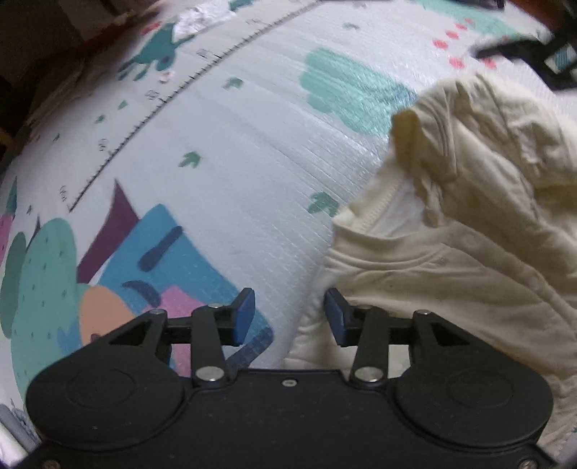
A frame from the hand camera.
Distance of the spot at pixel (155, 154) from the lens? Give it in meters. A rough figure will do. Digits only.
0.27
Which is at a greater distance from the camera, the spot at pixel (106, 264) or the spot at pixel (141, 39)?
spot at pixel (141, 39)
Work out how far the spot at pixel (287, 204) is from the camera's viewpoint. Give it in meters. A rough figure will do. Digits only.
0.22
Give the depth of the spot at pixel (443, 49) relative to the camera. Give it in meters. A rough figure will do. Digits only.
0.25
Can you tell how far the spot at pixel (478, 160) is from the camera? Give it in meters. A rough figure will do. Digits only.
0.15
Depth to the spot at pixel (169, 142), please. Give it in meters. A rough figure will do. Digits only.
0.27
